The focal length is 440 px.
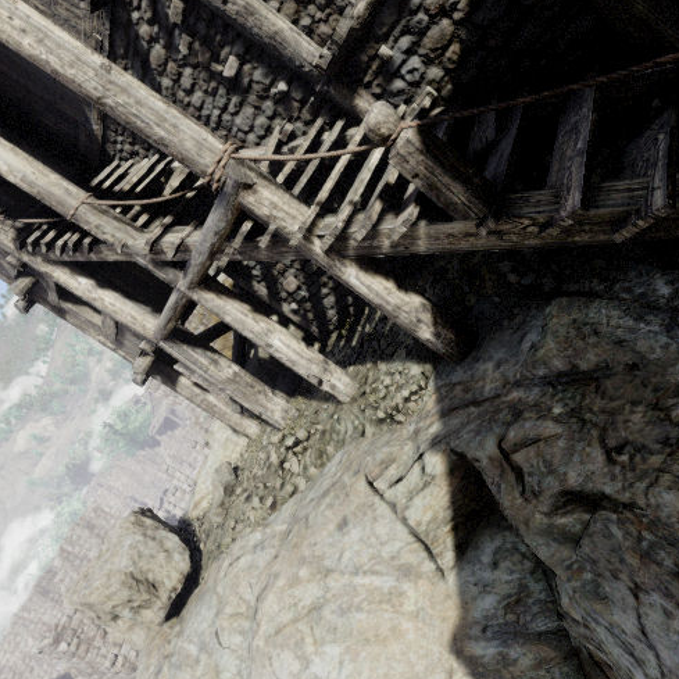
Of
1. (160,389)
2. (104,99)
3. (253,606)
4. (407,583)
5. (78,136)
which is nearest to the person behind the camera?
(104,99)

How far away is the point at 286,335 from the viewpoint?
6.58 meters

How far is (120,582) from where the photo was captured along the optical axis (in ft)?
27.6

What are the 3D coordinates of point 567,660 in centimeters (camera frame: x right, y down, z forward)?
(175, 247, 374)

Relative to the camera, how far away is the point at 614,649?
9.64 ft

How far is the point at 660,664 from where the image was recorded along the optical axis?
2.62 metres

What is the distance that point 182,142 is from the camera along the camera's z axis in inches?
159

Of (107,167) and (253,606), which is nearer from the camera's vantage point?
(253,606)

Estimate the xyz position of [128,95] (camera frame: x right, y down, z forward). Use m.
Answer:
(-1.98, -2.28, 3.90)

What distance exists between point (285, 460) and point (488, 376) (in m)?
4.70

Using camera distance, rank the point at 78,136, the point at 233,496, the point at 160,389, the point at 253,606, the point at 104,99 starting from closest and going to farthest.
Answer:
the point at 104,99 → the point at 253,606 → the point at 78,136 → the point at 233,496 → the point at 160,389

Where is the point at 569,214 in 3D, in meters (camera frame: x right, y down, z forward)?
(1.60, -0.88, 3.12)

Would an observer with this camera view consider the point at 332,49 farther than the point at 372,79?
No

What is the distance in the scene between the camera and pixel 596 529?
9.86 feet

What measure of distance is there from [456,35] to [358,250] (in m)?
2.50

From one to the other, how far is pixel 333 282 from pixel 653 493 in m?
6.39

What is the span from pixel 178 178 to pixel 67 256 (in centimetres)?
226

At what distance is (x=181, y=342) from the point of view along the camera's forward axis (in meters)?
7.99

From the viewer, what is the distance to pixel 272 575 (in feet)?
20.8

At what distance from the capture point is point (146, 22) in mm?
5516

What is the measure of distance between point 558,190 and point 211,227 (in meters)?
3.42

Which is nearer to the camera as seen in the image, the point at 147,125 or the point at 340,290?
the point at 147,125

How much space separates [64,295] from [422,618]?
8515 millimetres
